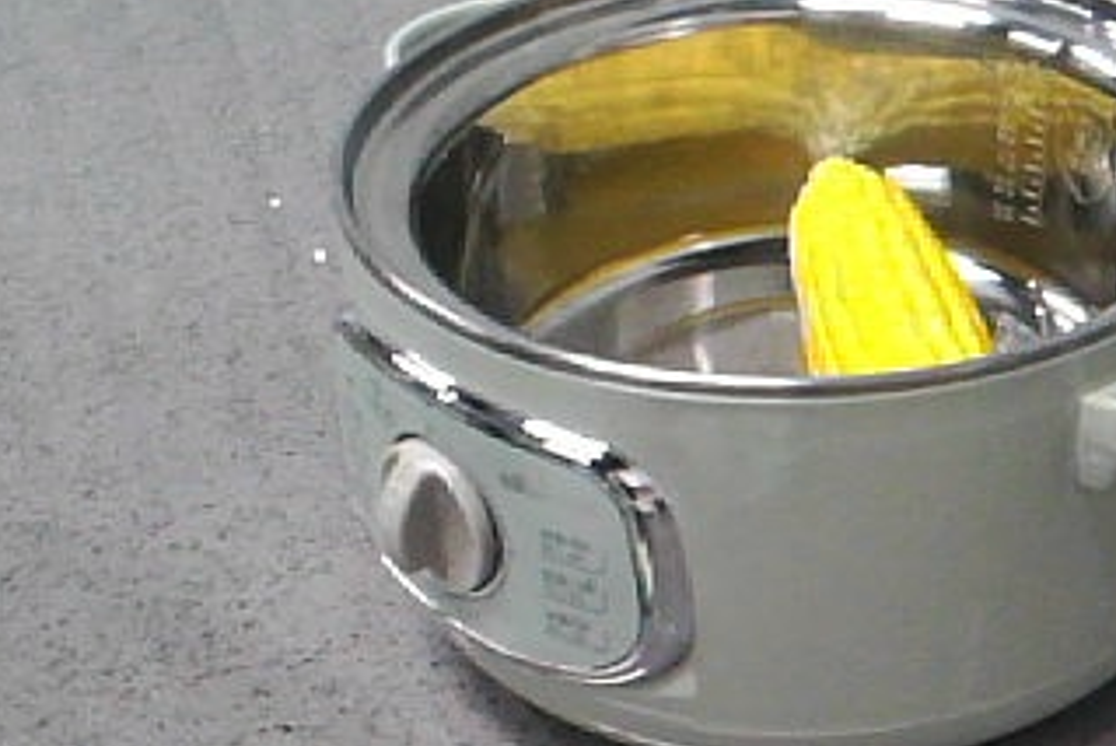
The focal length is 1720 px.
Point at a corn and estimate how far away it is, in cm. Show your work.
Location: (883, 299)
Endpoints: (796, 274), (941, 252)
Size in pixels = sqrt((941 - 796)**2 + (274 - 252)**2) = 147 px
Physical size ~ 4.2 cm
Distance from the camera = focal length * physical size / size in pixels = 1720 * 4.2 / 147 = 49.1 cm
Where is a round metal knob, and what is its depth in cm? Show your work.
Location: (435, 520)
Endpoints: (393, 444), (468, 595)
Size in pixels = sqrt((468 - 393)**2 + (595 - 444)**2) = 169 px
Physical size ~ 3.9 cm
Distance from the camera = focal length * physical size / size in pixels = 1720 * 3.9 / 169 = 39.7 cm
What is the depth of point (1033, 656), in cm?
41.8
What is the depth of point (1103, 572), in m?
0.414
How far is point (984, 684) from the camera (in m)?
0.418
